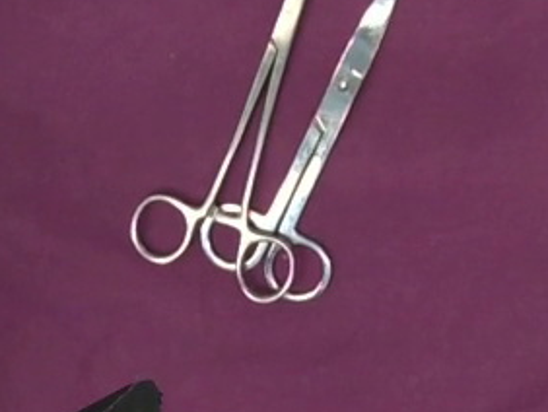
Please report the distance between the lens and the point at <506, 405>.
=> 310 millimeters
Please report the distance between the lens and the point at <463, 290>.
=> 301 millimeters
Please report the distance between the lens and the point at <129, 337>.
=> 337 millimeters
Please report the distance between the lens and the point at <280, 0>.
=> 287 millimeters
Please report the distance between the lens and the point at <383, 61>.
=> 285 millimeters
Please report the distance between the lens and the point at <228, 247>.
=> 316 millimeters
